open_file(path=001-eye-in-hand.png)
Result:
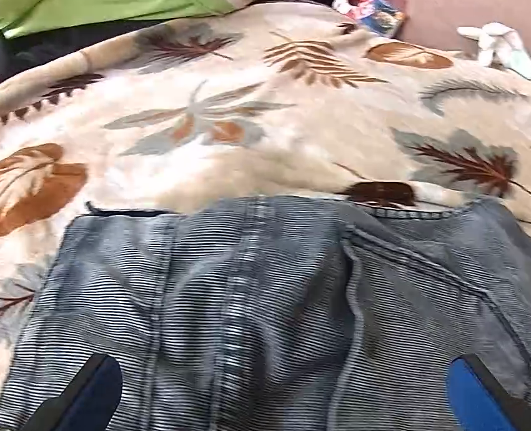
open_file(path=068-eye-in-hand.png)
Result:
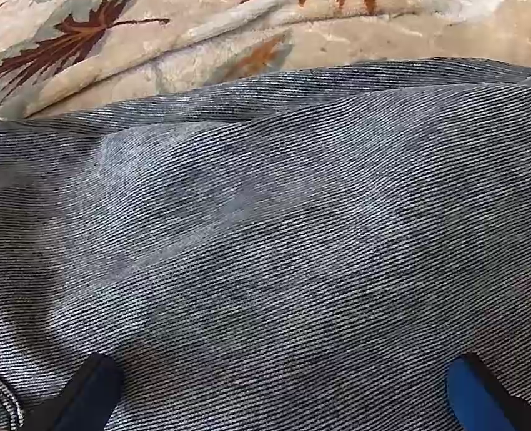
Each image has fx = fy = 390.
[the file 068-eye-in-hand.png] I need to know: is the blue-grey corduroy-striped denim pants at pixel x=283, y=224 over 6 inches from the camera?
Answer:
No
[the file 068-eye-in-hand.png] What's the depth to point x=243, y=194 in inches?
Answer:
That's 4.8 inches.
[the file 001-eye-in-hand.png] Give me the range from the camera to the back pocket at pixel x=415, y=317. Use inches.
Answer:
I'd estimate 6.9 inches.
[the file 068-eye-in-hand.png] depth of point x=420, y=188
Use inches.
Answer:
4.3 inches or so.
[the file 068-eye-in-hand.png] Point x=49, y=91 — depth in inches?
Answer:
Maybe 6.8 inches.
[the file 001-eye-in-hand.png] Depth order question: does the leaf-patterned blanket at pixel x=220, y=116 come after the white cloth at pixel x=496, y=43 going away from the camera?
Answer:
No
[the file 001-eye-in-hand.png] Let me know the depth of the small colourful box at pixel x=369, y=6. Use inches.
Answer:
Looks like 23.0 inches.
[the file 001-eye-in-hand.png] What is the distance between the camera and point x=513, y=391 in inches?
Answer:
Roughly 6.2 inches from the viewpoint.
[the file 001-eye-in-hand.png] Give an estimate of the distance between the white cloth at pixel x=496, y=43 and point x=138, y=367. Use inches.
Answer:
My estimate is 28.8 inches.
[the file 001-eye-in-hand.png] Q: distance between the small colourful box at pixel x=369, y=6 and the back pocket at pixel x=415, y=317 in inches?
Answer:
About 23.4 inches apart.
